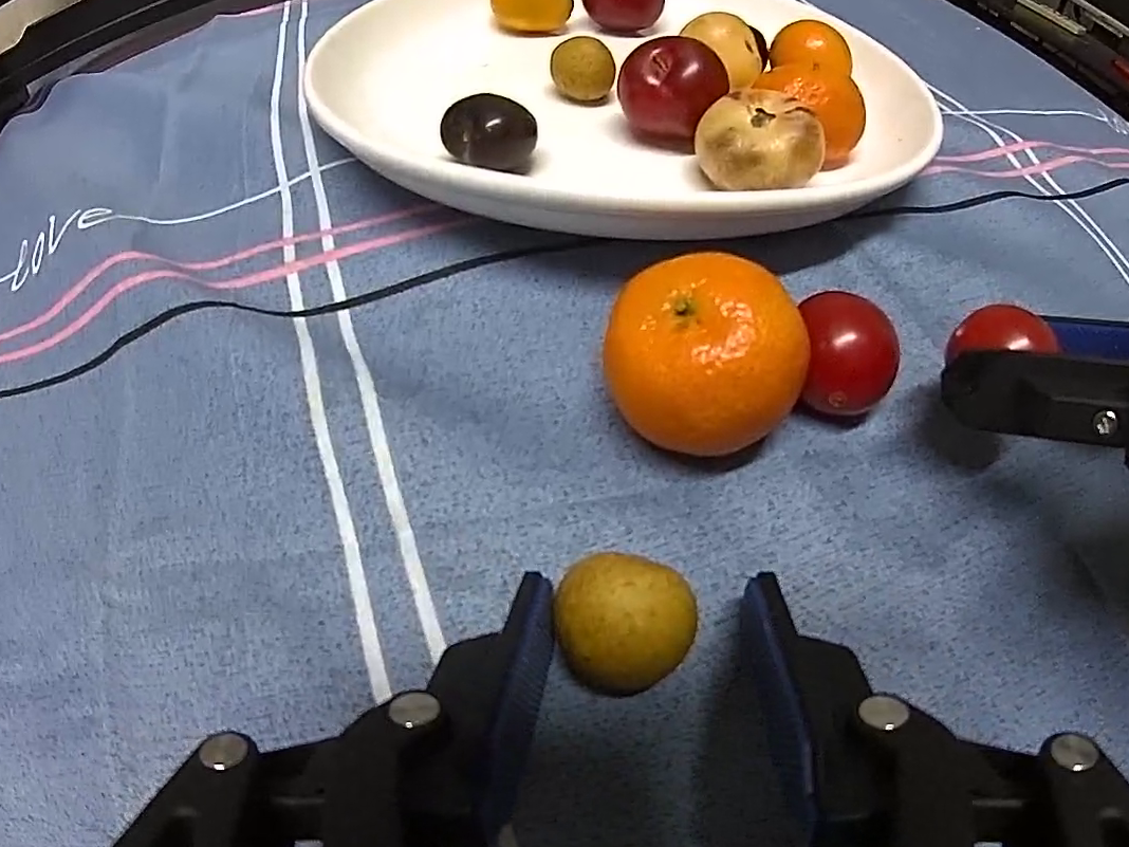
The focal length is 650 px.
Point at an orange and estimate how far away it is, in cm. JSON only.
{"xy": [707, 345], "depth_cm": 12.7}
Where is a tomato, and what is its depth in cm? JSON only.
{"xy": [854, 341], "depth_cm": 14.7}
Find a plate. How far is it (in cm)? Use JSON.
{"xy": [384, 73], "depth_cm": 22.9}
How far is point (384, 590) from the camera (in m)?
0.123
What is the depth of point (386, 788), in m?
0.062
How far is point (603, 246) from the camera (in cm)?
18.9
